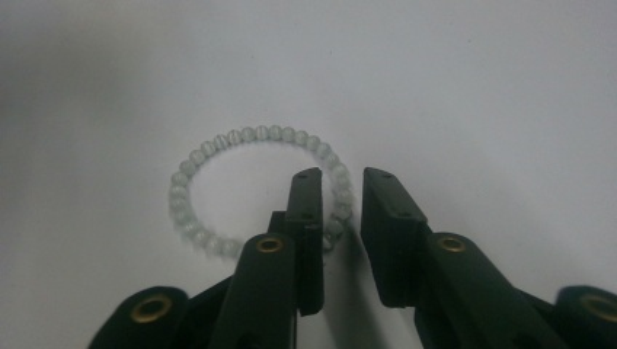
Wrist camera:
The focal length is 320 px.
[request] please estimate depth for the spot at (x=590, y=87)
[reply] About 144 mm from the camera.
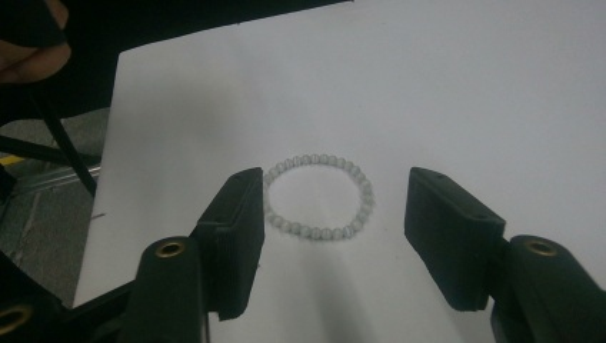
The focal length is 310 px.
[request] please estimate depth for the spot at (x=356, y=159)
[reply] About 201 mm from the camera.
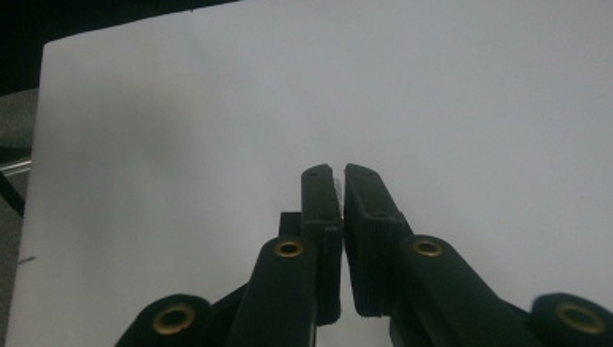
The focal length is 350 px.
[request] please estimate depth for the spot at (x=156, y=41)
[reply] About 282 mm from the camera.
